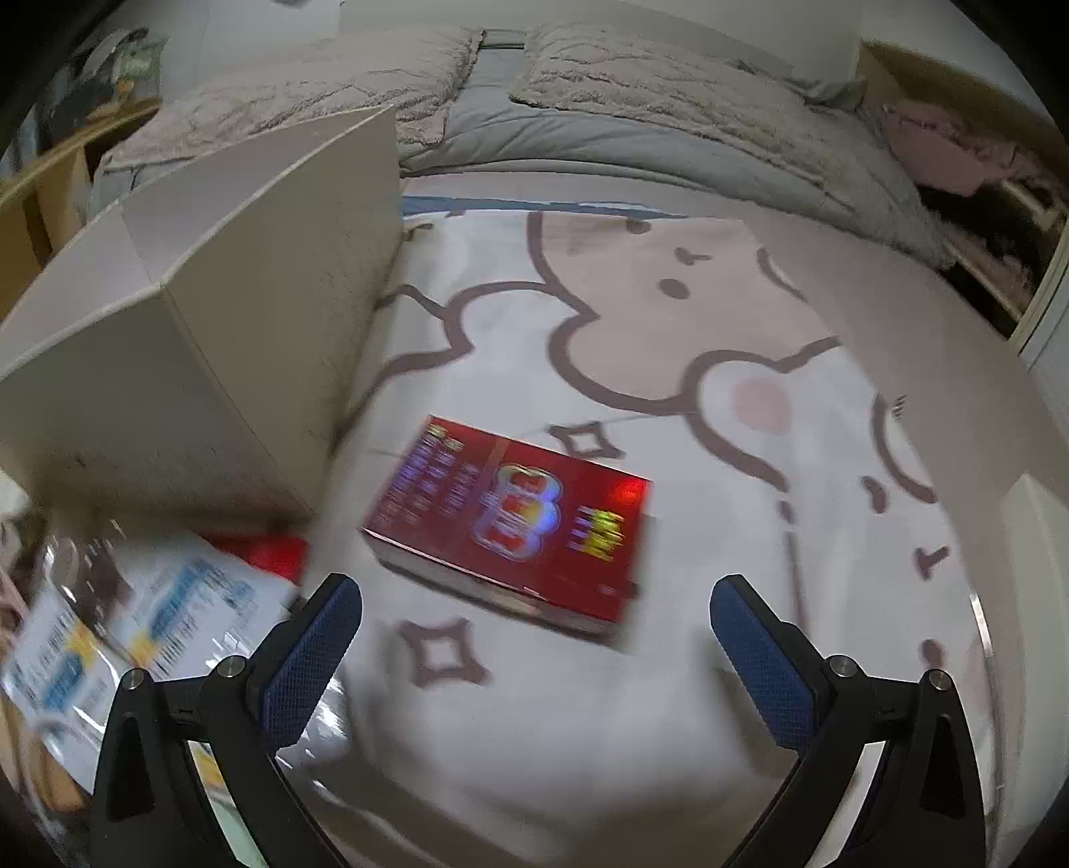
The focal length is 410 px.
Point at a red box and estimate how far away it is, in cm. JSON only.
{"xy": [532, 531], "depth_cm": 12.9}
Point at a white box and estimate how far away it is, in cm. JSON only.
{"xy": [224, 356], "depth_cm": 8.7}
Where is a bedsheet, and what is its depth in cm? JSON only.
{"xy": [659, 350], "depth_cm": 22.7}
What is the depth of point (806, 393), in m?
0.212
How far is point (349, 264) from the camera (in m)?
0.177
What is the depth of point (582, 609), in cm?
11.5
